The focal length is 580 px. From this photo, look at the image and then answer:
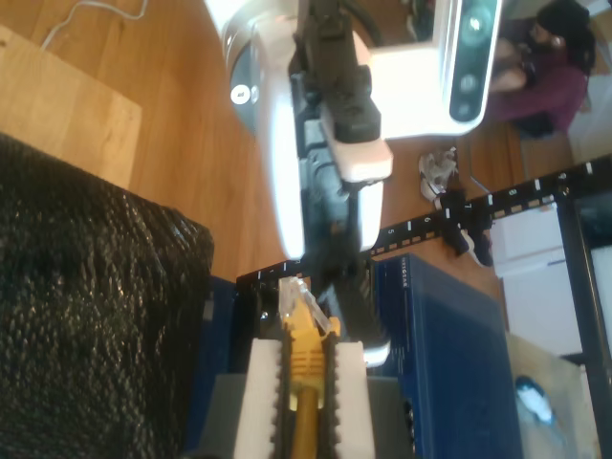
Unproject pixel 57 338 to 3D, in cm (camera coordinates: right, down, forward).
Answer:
(-22.3, 9.7, 51.3)

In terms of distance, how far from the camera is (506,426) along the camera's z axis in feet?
2.14

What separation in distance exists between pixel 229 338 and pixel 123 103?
13.29 inches

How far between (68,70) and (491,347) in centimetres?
60.4

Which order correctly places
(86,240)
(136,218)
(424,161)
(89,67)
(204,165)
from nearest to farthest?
1. (86,240)
2. (136,218)
3. (89,67)
4. (204,165)
5. (424,161)

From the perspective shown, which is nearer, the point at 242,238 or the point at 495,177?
the point at 242,238

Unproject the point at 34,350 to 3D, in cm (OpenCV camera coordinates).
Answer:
(-23.5, 10.4, 49.6)

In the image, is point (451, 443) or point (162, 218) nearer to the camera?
point (451, 443)

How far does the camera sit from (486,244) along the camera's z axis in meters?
3.19

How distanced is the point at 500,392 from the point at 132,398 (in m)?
0.40

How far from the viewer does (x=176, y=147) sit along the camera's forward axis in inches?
73.58

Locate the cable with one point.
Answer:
(304,359)

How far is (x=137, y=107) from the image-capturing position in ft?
2.55

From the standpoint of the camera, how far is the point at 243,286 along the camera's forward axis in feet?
2.49

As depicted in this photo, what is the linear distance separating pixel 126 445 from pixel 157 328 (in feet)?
0.37

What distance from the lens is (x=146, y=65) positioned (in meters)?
1.86

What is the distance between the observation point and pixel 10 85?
645 millimetres

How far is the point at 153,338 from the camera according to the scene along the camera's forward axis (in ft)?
1.93
